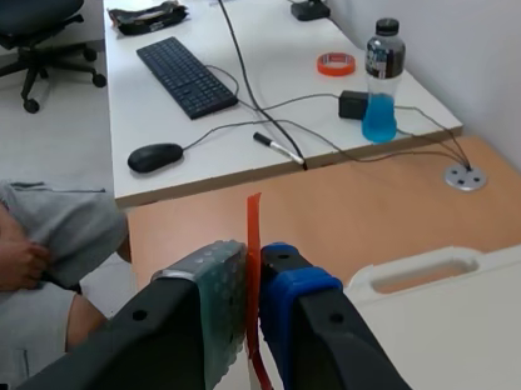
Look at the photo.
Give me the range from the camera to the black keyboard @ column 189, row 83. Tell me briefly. 111.1 cm.
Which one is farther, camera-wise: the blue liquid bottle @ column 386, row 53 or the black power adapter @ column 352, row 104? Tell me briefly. It would be the black power adapter.
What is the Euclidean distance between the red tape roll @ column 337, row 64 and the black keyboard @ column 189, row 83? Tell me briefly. 34.6 cm
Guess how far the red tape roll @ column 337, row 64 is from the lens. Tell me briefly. Looks like 115.3 cm.
